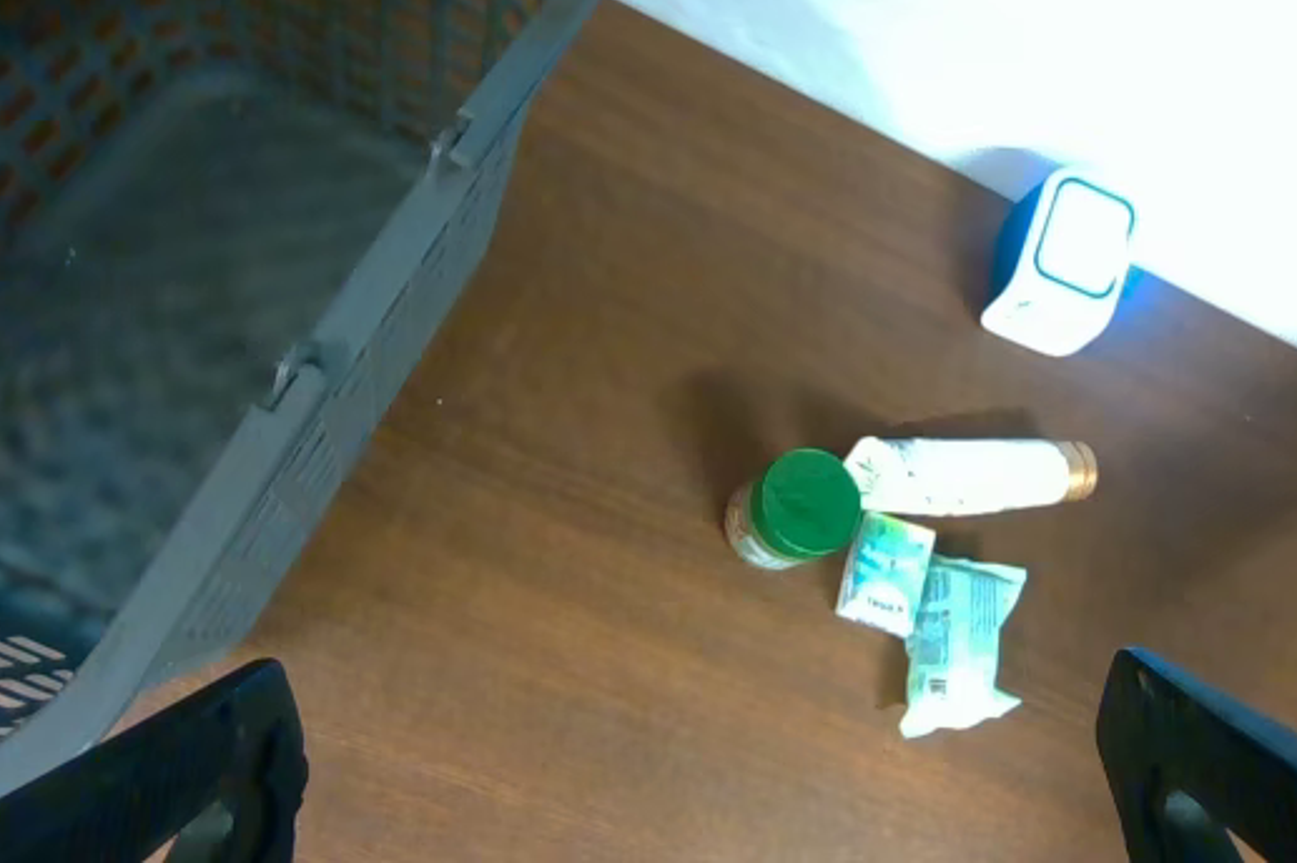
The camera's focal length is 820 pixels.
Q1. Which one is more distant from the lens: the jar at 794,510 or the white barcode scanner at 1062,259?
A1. white barcode scanner

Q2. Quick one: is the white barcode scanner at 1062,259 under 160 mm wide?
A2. yes

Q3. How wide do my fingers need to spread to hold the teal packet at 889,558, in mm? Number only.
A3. 55

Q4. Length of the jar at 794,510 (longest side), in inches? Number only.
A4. 3.6

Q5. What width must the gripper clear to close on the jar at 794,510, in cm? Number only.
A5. 6.1

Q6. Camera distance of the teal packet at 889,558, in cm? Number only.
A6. 56.0

